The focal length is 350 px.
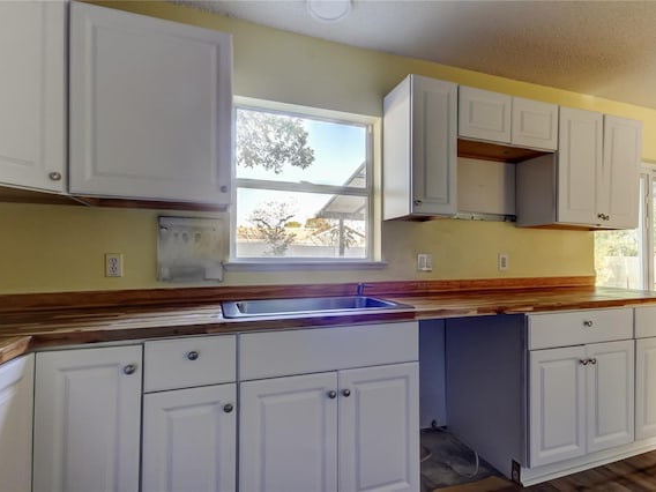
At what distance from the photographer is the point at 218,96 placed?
1511 mm

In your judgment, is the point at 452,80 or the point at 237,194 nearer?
the point at 237,194

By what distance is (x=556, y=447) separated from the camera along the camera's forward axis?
5.63 feet

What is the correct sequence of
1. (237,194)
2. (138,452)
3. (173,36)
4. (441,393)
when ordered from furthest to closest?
(441,393) > (237,194) > (173,36) > (138,452)

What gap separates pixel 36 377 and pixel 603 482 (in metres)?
2.50

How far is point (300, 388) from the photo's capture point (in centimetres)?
132

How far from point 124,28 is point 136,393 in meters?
1.38

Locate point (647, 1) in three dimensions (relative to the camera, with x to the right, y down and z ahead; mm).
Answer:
(1528, -1168, 1654)

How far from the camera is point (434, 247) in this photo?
87.4 inches

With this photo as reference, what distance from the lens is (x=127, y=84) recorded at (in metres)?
1.39

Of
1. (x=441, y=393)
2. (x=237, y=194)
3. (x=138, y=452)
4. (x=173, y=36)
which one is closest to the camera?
(x=138, y=452)

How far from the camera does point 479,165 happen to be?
2315mm

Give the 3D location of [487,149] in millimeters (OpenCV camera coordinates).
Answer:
(993, -599, 2153)

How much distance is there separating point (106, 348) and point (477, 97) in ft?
6.92

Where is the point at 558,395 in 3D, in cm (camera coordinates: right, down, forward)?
(114, 74, 171)

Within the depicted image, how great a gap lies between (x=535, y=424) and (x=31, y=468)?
78.9 inches

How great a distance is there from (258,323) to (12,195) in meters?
1.13

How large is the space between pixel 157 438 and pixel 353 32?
211cm

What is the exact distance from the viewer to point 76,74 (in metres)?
1.32

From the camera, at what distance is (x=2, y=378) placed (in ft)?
3.10

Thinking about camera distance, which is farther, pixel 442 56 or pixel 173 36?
pixel 442 56

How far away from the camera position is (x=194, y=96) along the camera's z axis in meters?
1.48

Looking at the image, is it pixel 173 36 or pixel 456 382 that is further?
pixel 456 382
